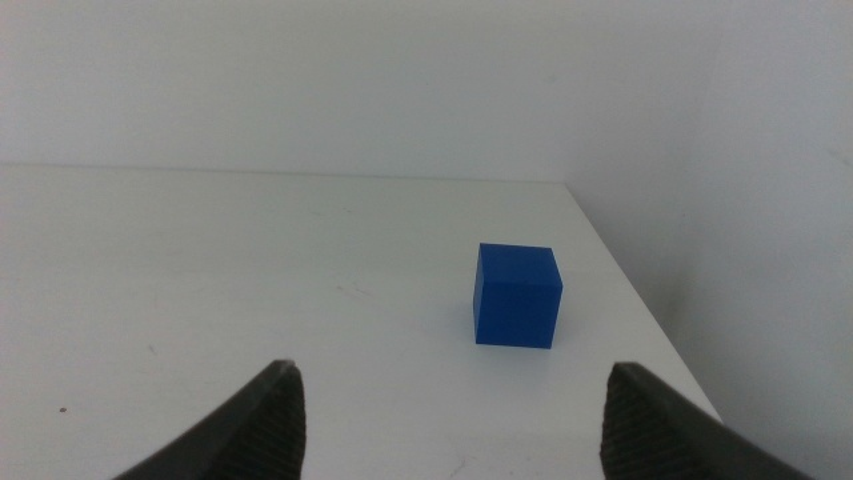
For the small solid deep-blue cube, what's the left/right correction for the gripper?
A. left 5.1 centimeters
B. right 5.1 centimeters
Answer: B
Could you estimate how far the small solid deep-blue cube is from the camera?
A. 36.8 centimeters
B. 74.2 centimeters
C. 18.2 centimeters
Answer: A
